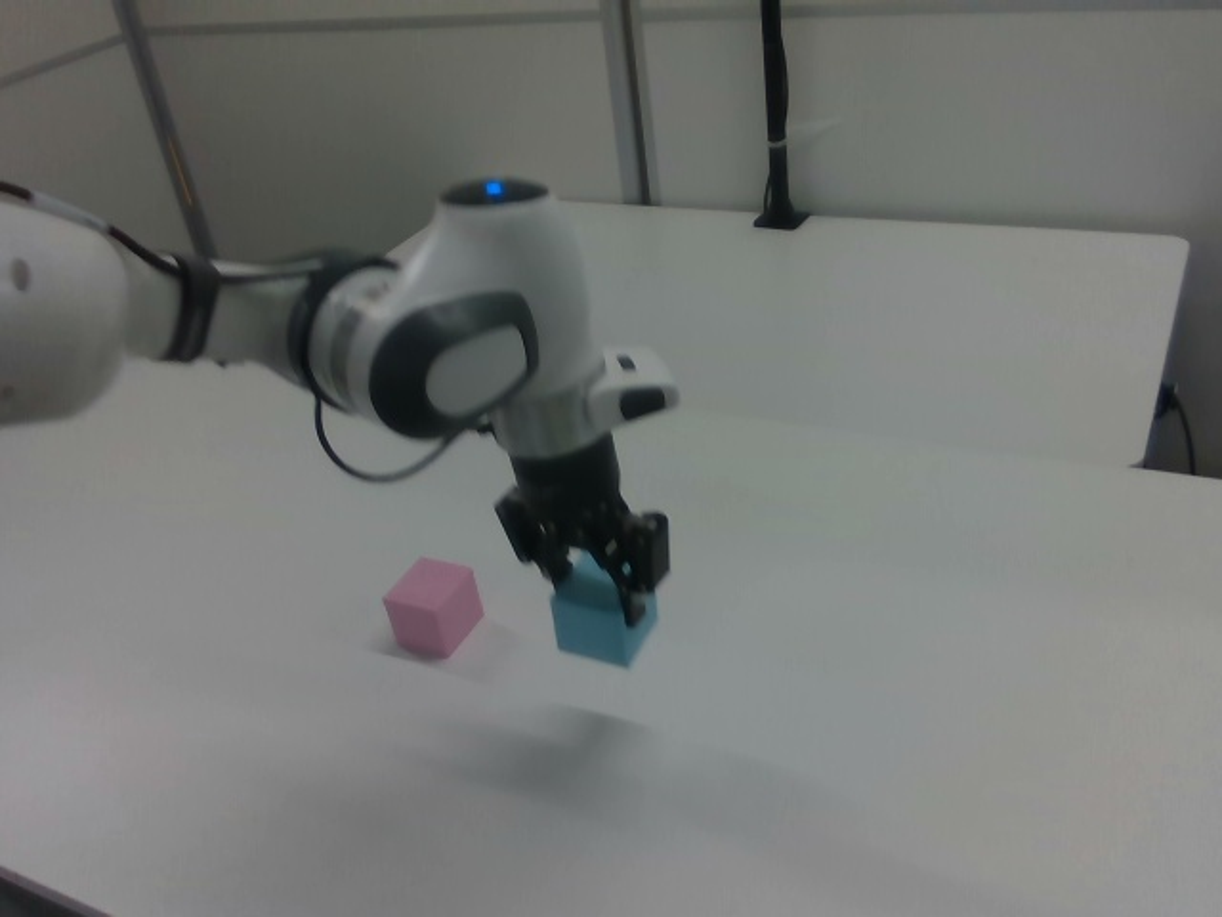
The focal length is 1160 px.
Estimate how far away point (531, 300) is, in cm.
71.1
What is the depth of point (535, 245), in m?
0.700
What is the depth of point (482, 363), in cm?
68.3
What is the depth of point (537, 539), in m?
0.909
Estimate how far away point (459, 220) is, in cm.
68.5
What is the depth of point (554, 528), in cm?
84.4
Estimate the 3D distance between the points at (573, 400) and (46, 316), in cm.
33.1
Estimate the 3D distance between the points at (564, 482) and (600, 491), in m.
0.030
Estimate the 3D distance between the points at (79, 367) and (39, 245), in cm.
5.7
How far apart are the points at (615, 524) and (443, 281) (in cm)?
23.2
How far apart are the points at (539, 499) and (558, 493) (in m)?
0.016
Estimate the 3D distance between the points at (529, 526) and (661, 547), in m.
0.117
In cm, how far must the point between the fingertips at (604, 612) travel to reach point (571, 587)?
3.3
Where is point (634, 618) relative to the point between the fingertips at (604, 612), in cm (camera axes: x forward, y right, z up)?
-3.1, 2.3, 0.0
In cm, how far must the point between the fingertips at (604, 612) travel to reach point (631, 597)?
4.8
